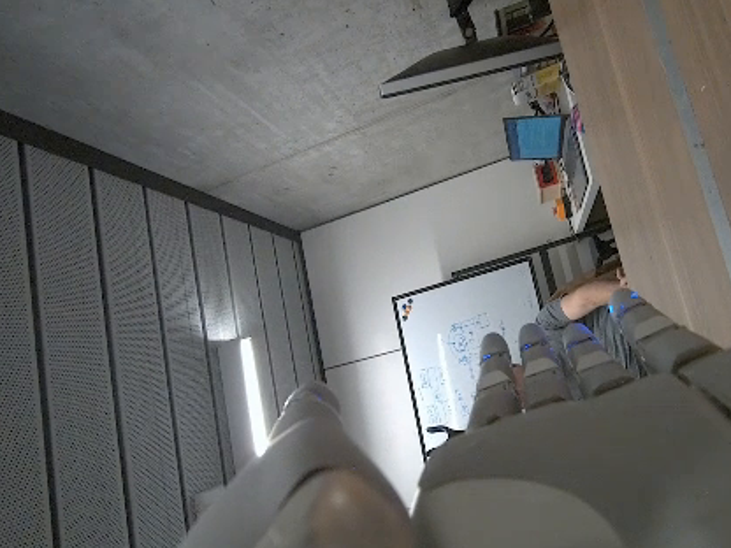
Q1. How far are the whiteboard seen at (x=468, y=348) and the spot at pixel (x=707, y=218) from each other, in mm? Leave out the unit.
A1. 1780

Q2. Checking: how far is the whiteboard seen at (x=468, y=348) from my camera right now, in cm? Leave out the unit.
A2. 192.0

